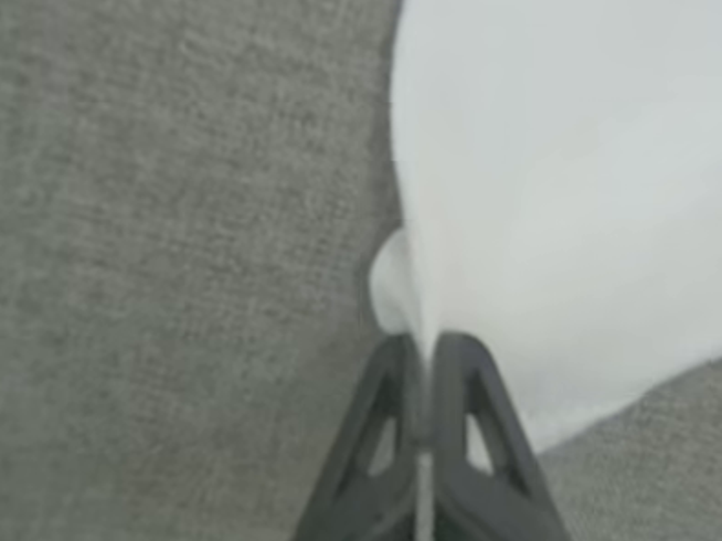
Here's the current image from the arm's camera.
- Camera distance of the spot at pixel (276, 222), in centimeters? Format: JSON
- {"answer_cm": 9.9}
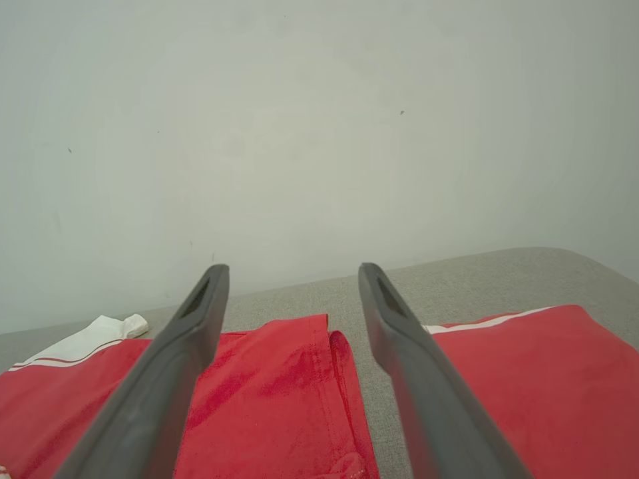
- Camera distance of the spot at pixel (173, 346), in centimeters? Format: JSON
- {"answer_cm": 7.5}
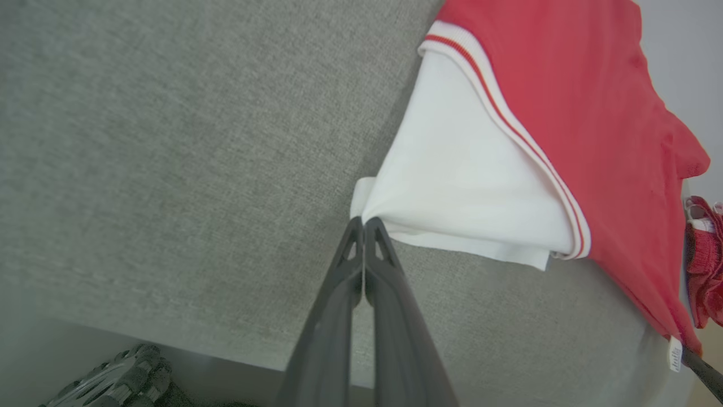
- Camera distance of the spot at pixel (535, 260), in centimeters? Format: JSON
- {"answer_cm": 15.4}
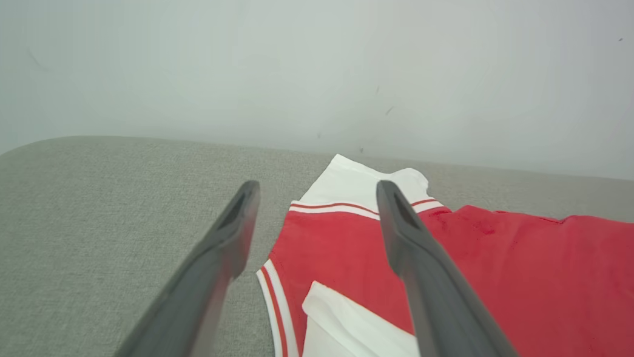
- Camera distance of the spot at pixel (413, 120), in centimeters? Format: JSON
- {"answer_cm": 53.9}
